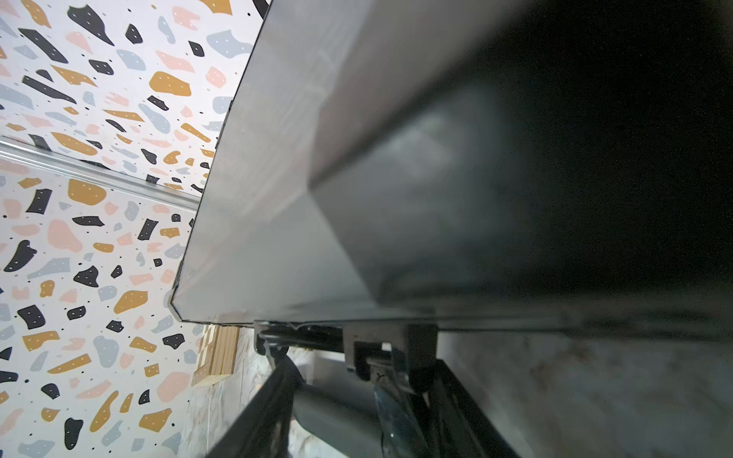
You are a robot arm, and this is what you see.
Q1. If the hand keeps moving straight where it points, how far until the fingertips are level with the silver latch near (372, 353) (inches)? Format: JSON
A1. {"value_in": 0.2}

